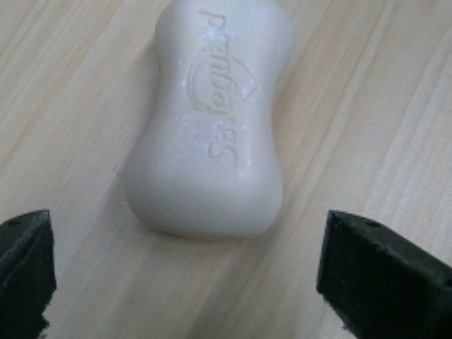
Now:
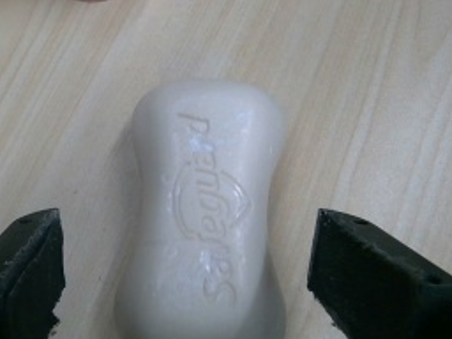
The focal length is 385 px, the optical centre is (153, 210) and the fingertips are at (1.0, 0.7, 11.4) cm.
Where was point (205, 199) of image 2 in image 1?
[216, 80]
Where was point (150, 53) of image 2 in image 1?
out of view
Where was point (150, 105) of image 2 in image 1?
[174, 4]
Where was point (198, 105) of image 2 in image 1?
[217, 3]
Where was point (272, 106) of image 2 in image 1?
[284, 13]
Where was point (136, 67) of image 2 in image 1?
out of view
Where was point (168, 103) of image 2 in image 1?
[190, 1]
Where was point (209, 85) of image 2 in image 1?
out of view
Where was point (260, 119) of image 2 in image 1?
[271, 19]
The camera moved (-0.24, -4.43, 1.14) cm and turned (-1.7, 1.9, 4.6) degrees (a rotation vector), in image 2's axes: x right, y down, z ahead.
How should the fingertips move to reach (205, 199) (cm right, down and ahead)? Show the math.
Same point in image 1: (216, 80)
Lens distortion: small
Corrected for the turn = (216, 80) rotated by (1.7, -1.9, -4.6) degrees = (192, 64)
Disparity in y = 64 - 199 = -135 px
Pixels from centre = 64 - 210 = -146 px
Depth = (focal length × move down - pixels from centre × move ahead) / disparity = (385 × (-4.43) - (-146) × 1.14) / (-135) = (-1705.55 - (-166.44)) / (-135) = -1539.11 / (-135) = 11.4 cm
Right of the camera = (x - centre x) × depth / focal length = (205 - 153) × 11.4 / 385 = 1.5 cm
Down from the camera = (y - centre y) × depth / focal length = (199 - 210) × 11.4 / 385 = -0.3 cm
From the fingertips = (right, down, depth) - fingertips = (1.5, -0.3, 11.4) - (1.0, 0.7, 11.4) = (0.5, -1.0, 0.0) cm
Between the fingers? yes
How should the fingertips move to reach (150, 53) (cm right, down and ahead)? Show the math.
Same point in image 1: out of view, so can't triangulate
Depth ≈ 16.0 cm
Right of the camera = (x - centre x) × depth / focal length = (150 - 153) × 16.0 / 385 = -0.1 cm
Down from the camera = (y - centre y) × depth / focal length = (53 - 210) × 16.0 / 385 = -6.5 cm
From the fingertips = (right, down, depth) - fingertips = (-0.1, -6.5, 16.0) - (1.0, 0.7, 11.4) = (-1.1, -7.2, 4.6) cm
Between the fingers? no
